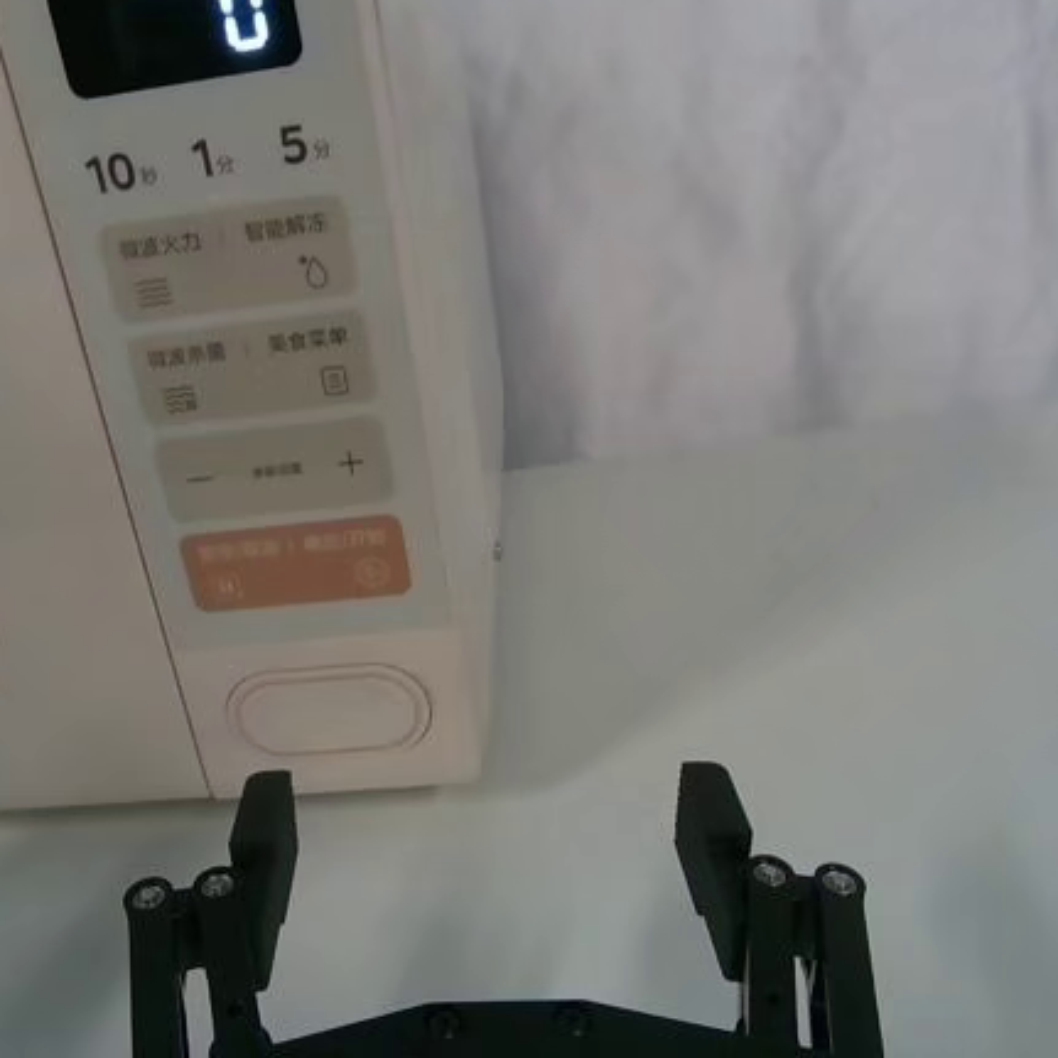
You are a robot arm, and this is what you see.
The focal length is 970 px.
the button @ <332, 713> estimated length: 0.054 metres.
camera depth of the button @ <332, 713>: 0.266 metres.
